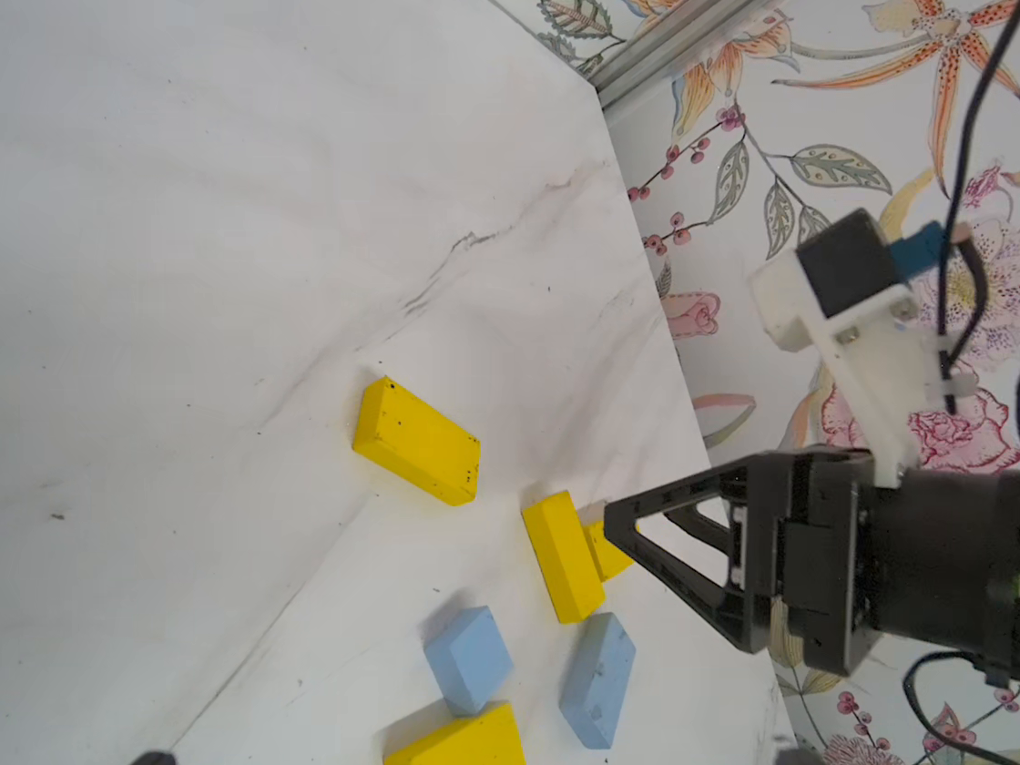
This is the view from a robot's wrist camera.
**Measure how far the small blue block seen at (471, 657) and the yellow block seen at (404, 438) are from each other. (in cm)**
8.8 cm

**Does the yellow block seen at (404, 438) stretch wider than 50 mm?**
no

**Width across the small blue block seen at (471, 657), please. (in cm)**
3.3 cm

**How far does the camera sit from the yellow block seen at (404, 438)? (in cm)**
25.5 cm

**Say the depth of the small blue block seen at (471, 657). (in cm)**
25.0 cm

